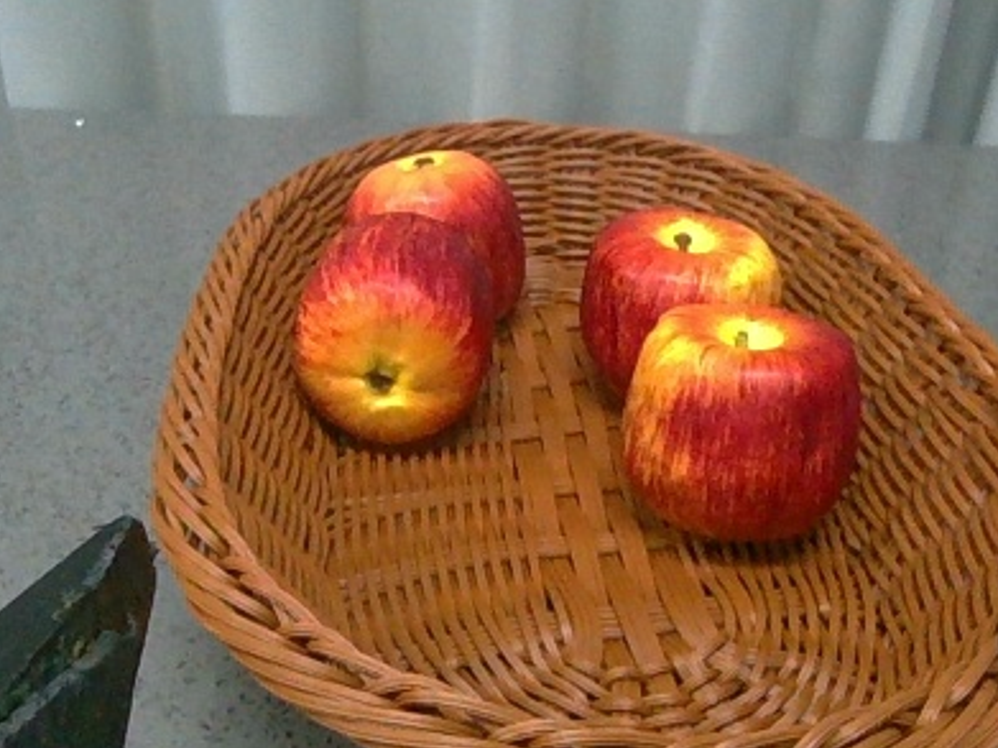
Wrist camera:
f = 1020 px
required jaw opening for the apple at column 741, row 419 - 64 mm
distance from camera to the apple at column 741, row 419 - 270 mm
